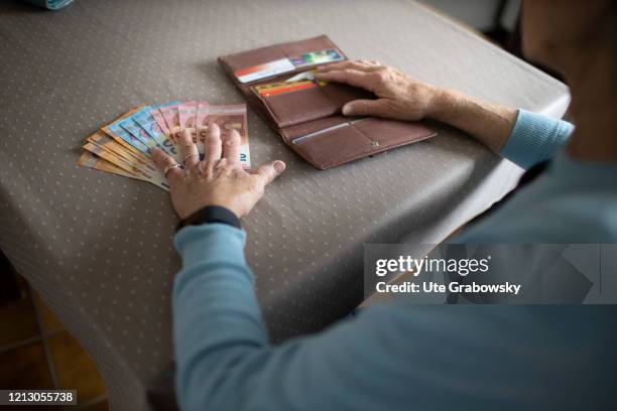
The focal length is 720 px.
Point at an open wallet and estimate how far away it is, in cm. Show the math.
Pixel: (314, 104)
Opposite edges: (225, 55), (398, 146)
Span in pixels = sqrt((398 - 225)^2 + (146 - 55)^2) = 195 px
Real span ≈ 26.2 cm
Distance from the camera = focal length * real span / span in pixels = 720 * 26.2 / 195 = 96.7 cm
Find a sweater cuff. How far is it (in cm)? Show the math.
Pixel: (210, 244)
Opposite edges: (174, 245), (245, 241)
Span in pixels = sqrt((245 - 174)^2 + (245 - 241)^2) = 71 px
Real span ≈ 7.2 cm
Distance from the camera = focal length * real span / span in pixels = 720 * 7.2 / 71 = 73.0 cm
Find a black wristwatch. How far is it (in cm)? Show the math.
Pixel: (211, 218)
Opposite edges: (179, 222), (237, 216)
Span in pixels = sqrt((237 - 179)^2 + (222 - 216)^2) = 58 px
Real span ≈ 6.2 cm
Distance from the camera = focal length * real span / span in pixels = 720 * 6.2 / 58 = 77.0 cm
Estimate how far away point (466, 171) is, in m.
0.941
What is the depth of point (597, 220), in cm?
58.2
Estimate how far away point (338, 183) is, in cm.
87.7
